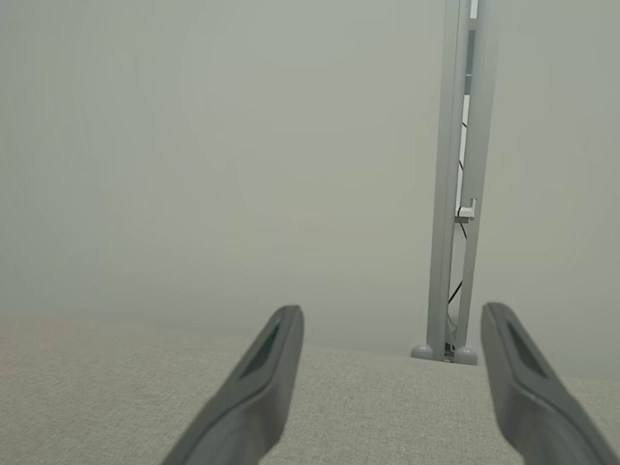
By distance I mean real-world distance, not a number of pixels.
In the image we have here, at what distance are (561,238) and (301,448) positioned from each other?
514mm

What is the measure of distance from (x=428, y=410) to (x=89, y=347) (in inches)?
14.88

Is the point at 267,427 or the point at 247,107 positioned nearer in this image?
the point at 267,427

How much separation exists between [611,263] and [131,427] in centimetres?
64.4

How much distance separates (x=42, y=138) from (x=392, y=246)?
2.066 ft

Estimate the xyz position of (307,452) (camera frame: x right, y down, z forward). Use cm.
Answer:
(-0.3, 15.8, 30.7)

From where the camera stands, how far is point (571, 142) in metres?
0.59

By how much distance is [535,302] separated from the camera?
650mm

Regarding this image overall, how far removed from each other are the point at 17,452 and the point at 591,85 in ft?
2.41

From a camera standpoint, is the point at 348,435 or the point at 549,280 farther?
the point at 549,280

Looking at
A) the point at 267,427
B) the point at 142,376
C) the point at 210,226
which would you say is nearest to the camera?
the point at 267,427

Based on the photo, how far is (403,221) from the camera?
70.0cm

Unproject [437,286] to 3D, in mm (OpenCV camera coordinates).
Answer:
(210, 89, 703)

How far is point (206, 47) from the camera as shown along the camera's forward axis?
2.415 feet

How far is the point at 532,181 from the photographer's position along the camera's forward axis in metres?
0.62

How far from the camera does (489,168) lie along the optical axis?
64.1 centimetres

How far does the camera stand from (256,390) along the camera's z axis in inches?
3.24

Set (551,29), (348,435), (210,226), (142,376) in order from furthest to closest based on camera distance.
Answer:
(210,226) > (551,29) > (142,376) > (348,435)

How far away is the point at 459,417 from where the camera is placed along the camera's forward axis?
33.9 centimetres

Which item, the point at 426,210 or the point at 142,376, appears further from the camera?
the point at 426,210

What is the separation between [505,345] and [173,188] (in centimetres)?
77.4

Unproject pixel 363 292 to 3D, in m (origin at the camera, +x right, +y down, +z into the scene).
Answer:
(0.091, 0.103, 0.743)

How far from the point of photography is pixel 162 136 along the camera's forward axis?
0.79m
